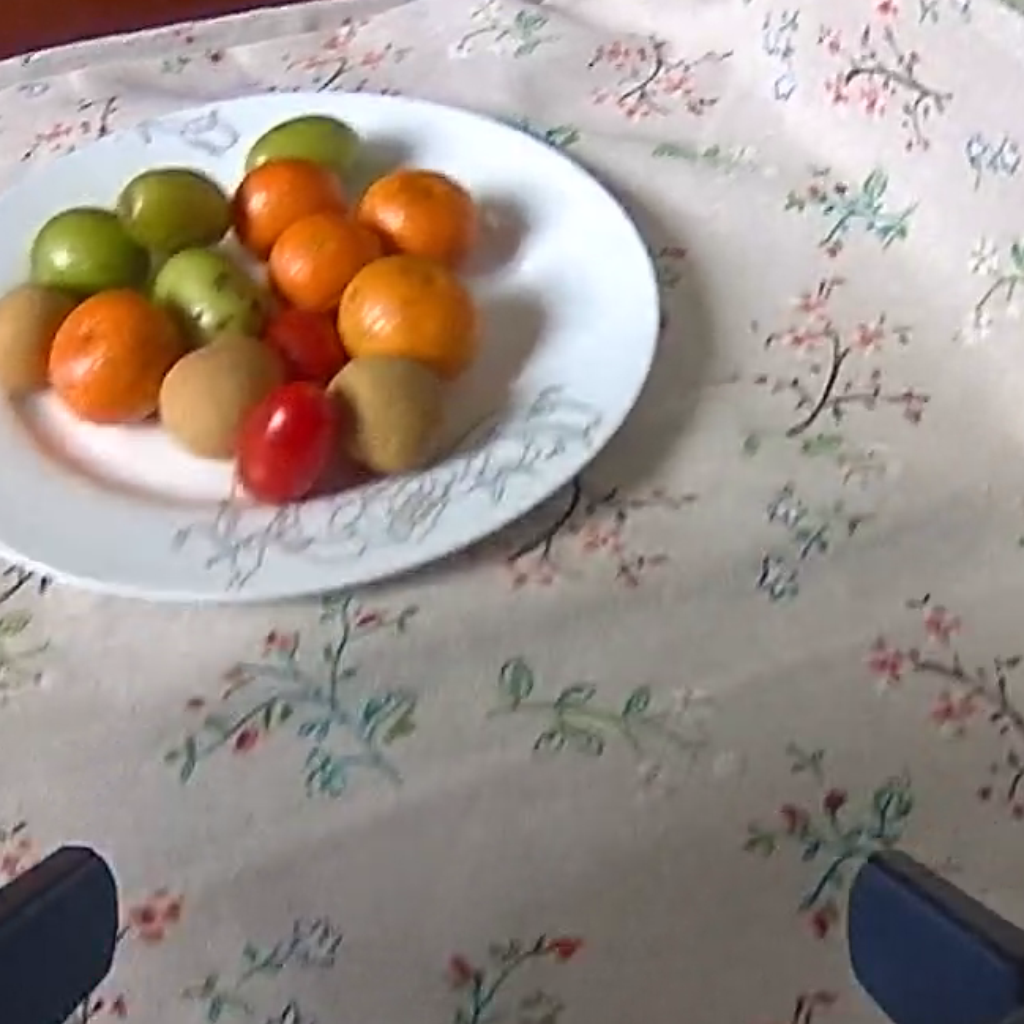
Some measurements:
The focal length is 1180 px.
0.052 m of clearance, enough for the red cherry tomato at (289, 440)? Yes
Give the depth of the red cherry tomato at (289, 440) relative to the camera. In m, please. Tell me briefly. It's 0.250 m away.
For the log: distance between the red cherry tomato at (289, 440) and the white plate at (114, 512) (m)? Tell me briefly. 0.046 m or so.
